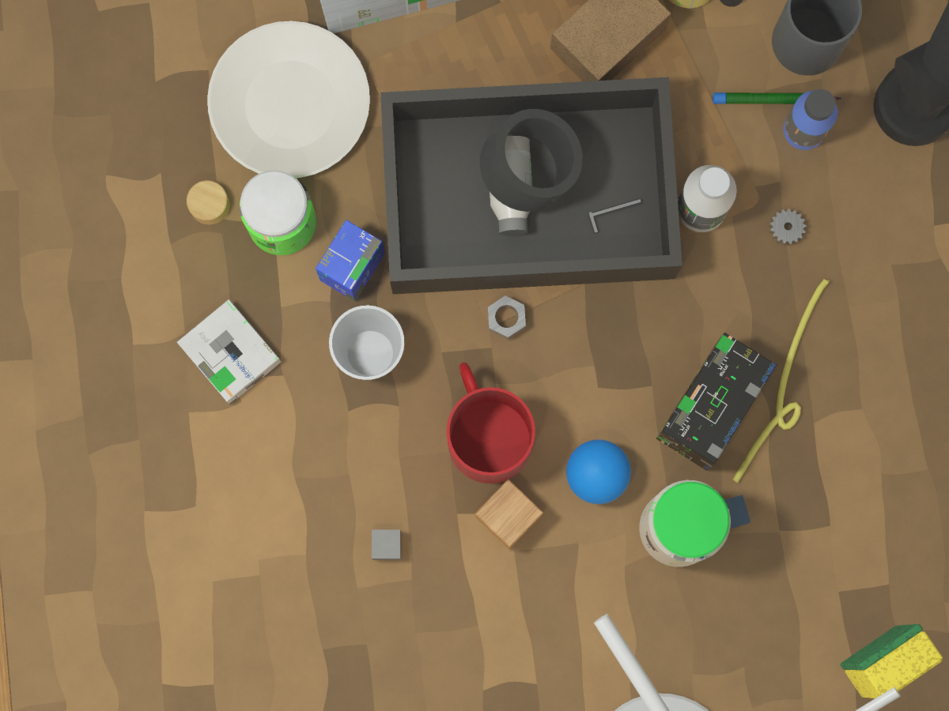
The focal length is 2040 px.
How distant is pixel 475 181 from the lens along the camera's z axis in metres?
2.18

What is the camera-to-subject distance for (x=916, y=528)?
2128 mm

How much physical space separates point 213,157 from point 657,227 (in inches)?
18.91

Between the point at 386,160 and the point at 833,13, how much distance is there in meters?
0.51

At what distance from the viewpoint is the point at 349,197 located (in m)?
2.18

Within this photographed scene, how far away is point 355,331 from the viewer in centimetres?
214.0

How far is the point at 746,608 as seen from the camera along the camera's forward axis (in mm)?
2116

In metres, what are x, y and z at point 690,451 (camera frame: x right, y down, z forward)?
(0.220, 0.098, 2.082)

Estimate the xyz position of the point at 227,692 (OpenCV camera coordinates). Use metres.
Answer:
(-0.255, 0.348, 2.103)

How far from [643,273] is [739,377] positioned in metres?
0.15

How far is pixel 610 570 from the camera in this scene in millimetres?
2121

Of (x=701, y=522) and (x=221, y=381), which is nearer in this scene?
(x=701, y=522)

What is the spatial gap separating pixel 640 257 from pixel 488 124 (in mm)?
234

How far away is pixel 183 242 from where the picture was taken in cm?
217.2

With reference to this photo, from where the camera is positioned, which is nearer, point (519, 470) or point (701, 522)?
point (701, 522)

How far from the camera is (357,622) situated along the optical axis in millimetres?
2114
